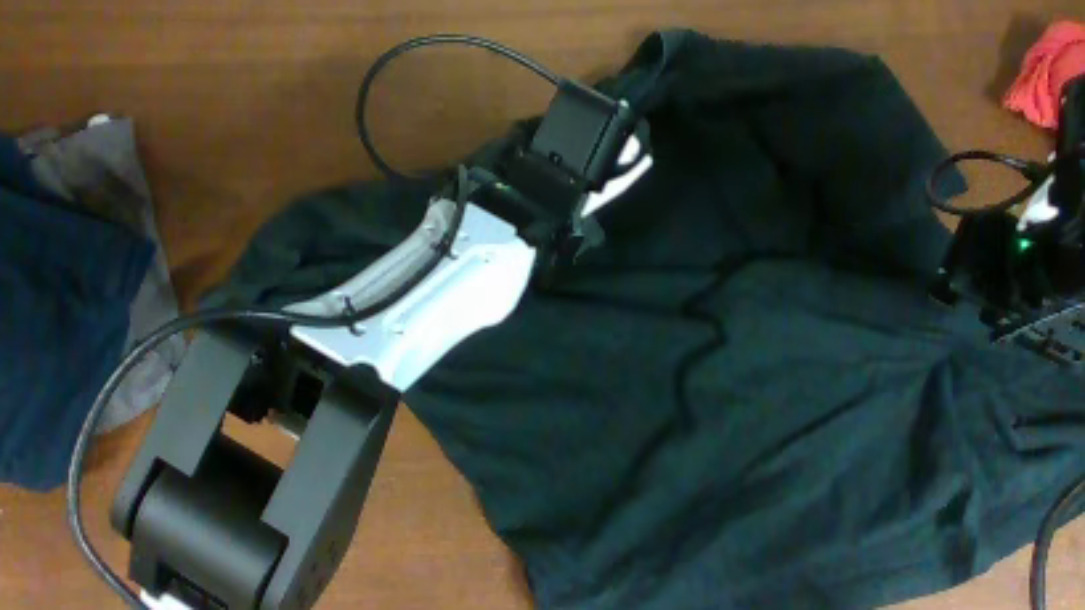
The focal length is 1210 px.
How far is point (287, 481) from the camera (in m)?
0.510
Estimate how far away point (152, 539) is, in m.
0.529
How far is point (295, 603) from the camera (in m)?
0.524
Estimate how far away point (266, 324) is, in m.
0.528
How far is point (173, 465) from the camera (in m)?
0.523
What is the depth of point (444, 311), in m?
0.593
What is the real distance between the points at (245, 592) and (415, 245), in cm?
19.6
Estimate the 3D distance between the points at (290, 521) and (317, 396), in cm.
5.8
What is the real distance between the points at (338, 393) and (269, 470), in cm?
6.4
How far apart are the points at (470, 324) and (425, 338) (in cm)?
6.9
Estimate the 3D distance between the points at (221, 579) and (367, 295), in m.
0.143
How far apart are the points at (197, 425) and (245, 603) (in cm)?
7.9
